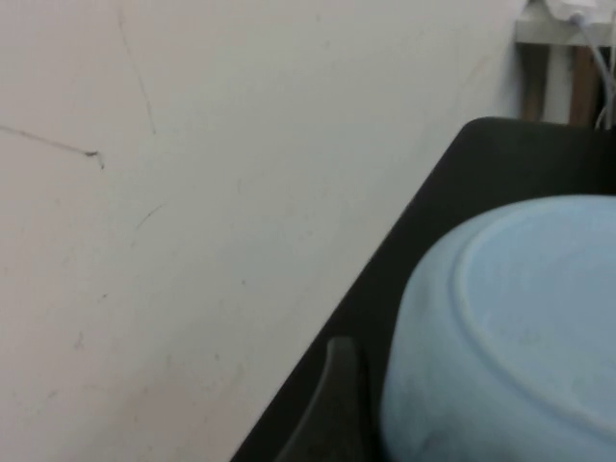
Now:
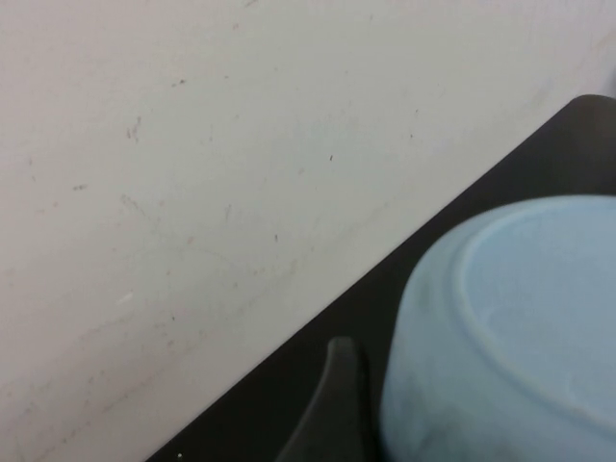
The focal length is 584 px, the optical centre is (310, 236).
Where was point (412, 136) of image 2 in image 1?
[311, 235]
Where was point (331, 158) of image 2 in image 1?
[244, 284]
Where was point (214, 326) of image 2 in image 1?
[184, 444]
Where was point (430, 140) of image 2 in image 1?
[329, 230]
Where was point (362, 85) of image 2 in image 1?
[251, 224]
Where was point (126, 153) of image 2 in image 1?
[75, 359]
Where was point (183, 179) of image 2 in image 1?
[124, 355]
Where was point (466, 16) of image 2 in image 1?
[325, 136]
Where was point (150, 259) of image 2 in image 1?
[115, 419]
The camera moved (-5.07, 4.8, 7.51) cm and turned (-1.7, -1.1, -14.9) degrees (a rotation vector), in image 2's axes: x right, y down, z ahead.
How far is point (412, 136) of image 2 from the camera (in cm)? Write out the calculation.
In image 1: (311, 235)
Lens distortion: small
With the camera's turn undone = (311, 235) rotated by (1.7, 1.1, 14.9) degrees = (325, 220)
Shift in x = 325 − 412 = -87 px
Pixels from centre = 325 − 310 = 15 px
Depth = (focal length × move right − pixels from centre × move ahead) ÷ shift = (584 × (-5.07) − 15 × 7.51) ÷ (-87) = (-2960.88 − 112.65) ÷ (-87) = -3073.53 ÷ (-87) = 35.3 cm
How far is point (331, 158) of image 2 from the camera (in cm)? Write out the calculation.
In image 1: (244, 284)
Lens distortion: small
With the camera's turn undone = (244, 284) rotated by (1.7, 1.1, 14.9) degrees = (247, 250)
Shift in y = 250 − 158 = 92 px
Pixels from centre = 250 − 236 = 14 px
Depth = (focal length × move down − pixels from centre × move ahead) ÷ shift = (584 × 4.8 − 14 × 7.51) ÷ 92 = (2803.2 − 105.14) ÷ 92 = 2698.06 ÷ 92 = 29.3 cm
